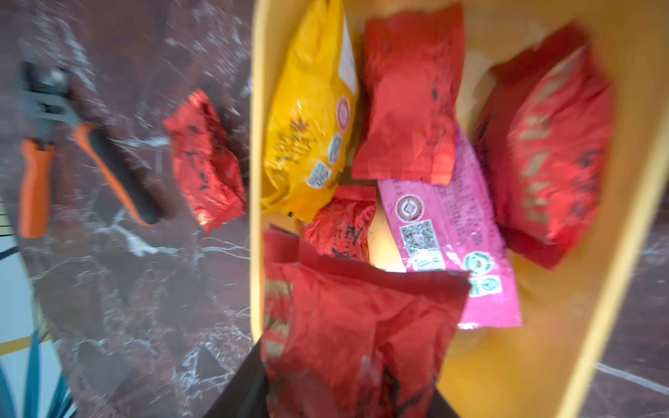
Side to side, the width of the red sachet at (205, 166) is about 0.05 metres.
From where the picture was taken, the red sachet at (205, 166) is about 0.17 metres away.
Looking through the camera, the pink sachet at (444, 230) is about 0.13 metres away.
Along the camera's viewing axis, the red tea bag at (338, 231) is 0.15 metres out.
